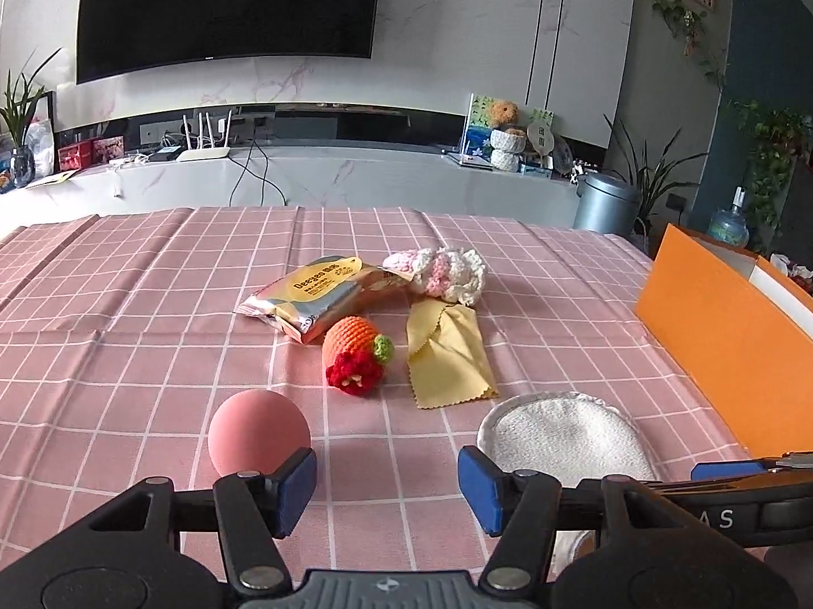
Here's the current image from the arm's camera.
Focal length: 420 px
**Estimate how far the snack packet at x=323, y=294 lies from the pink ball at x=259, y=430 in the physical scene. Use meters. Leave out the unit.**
0.153

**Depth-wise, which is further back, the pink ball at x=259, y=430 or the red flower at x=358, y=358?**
red flower

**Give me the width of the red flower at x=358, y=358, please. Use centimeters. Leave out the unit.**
4.4

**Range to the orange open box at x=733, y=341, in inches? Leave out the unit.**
11.1

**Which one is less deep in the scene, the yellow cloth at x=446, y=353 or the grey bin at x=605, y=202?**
yellow cloth

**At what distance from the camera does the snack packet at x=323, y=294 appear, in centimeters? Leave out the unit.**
32.0

